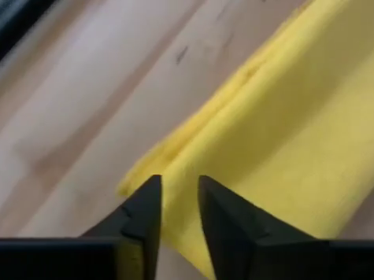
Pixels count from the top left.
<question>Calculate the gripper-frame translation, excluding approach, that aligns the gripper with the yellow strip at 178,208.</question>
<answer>left by 0.2 centimeters, down by 1.9 centimeters</answer>
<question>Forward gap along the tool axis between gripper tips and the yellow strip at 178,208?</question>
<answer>roughly 1.2 centimeters</answer>
